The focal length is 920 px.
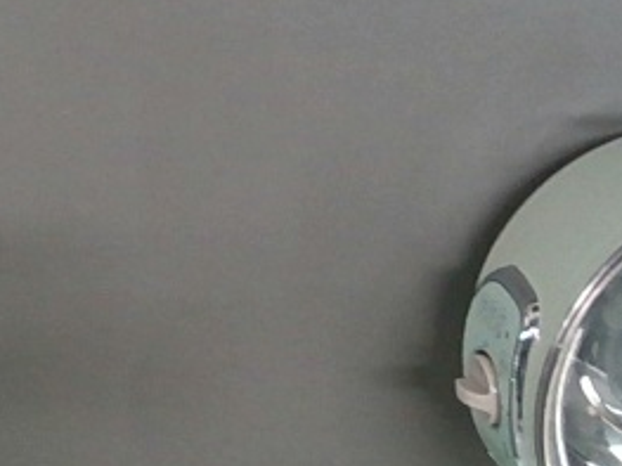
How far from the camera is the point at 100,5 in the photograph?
52.2 cm

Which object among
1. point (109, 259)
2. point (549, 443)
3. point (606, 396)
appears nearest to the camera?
point (549, 443)

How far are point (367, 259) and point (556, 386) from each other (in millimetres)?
151

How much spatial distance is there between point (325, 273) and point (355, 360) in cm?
6.2

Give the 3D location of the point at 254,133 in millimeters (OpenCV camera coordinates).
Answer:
(-35, -60, 553)

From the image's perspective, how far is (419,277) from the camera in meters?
0.59

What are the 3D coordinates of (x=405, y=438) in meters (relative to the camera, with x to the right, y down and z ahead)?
(0.059, 0.134, 0.618)

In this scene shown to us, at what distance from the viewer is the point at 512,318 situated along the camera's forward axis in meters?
0.50

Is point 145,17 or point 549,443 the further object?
point 145,17

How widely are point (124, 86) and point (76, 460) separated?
25.1 centimetres

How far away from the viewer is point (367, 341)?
23.50 inches

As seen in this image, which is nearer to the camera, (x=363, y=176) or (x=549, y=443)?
(x=549, y=443)

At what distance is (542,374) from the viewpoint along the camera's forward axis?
1.543 ft

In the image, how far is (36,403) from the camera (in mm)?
584

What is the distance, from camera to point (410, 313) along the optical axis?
59.5cm

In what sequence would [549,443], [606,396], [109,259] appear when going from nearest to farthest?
[549,443], [606,396], [109,259]

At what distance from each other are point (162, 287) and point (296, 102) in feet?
0.47

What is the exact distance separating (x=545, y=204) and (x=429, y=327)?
11.4 centimetres

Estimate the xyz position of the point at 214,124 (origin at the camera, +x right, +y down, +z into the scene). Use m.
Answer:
(-0.059, -0.065, 0.549)

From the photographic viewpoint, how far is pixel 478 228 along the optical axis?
1.918ft

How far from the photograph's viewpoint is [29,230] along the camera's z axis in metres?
0.55

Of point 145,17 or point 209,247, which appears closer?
point 145,17
